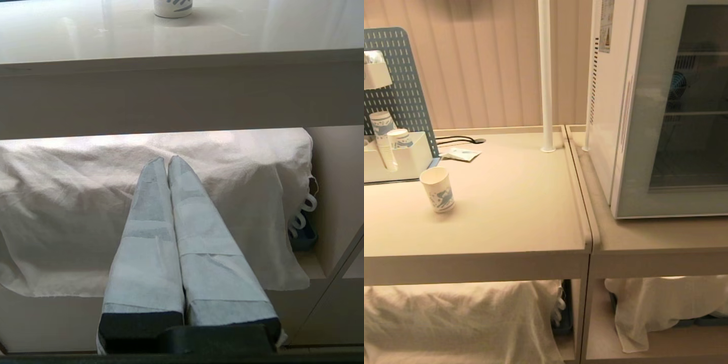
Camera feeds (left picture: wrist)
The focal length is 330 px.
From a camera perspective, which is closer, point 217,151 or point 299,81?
point 299,81

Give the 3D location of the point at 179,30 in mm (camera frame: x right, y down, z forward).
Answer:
(-5, -194, 425)

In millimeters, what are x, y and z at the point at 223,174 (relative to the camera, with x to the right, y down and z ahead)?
(81, -15, 677)

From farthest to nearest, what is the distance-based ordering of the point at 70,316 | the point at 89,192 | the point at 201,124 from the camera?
the point at 70,316 → the point at 89,192 → the point at 201,124

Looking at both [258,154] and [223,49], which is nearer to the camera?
[223,49]

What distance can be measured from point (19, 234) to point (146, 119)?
441mm

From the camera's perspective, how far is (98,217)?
2.230 feet

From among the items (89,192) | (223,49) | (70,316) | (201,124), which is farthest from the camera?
(70,316)

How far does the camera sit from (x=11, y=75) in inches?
13.95

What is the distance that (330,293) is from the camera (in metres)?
0.794

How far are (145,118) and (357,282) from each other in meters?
0.631

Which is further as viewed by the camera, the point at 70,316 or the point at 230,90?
the point at 70,316

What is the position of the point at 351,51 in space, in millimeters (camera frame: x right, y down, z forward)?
(184, -143, 388)

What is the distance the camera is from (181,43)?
1.280 feet

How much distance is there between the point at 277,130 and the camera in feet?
2.466

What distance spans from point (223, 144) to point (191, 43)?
0.342m

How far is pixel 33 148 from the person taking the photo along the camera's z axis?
2.238 ft

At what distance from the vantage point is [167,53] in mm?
369

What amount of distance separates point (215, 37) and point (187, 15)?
91mm

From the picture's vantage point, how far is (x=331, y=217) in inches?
28.48

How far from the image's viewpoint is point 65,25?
1.456 ft

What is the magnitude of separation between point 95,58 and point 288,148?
47.8cm

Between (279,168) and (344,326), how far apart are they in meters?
0.538
